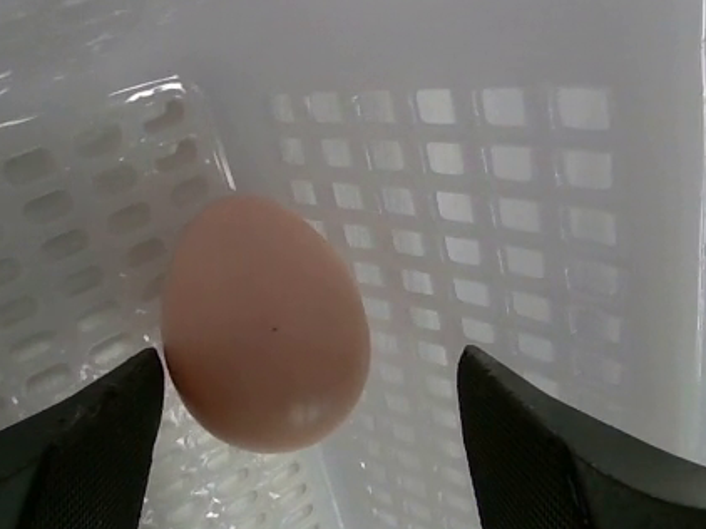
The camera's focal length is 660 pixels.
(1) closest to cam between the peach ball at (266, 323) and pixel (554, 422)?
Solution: pixel (554, 422)
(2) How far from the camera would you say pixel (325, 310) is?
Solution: approximately 14.2 cm
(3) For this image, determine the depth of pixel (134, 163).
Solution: approximately 14.9 cm
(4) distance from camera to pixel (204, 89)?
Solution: approximately 15.4 cm
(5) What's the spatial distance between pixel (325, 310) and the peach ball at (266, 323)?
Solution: approximately 1.4 cm
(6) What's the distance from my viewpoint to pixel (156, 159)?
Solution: approximately 15.1 cm
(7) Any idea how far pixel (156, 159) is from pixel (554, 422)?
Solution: approximately 10.4 cm
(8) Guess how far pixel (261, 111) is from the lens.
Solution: approximately 16.1 cm
